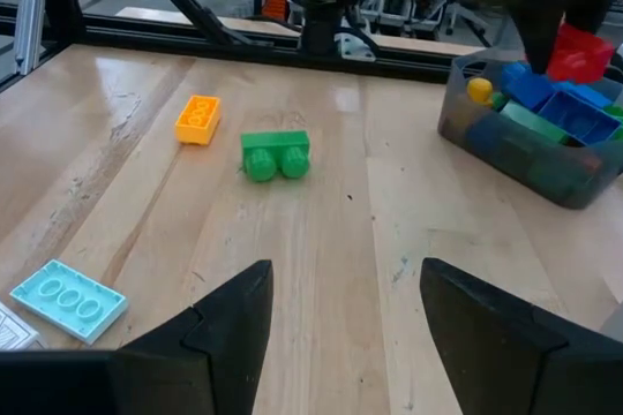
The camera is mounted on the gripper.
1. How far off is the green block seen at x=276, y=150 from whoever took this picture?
about 344 millimetres
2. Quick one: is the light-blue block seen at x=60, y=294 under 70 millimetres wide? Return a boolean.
true
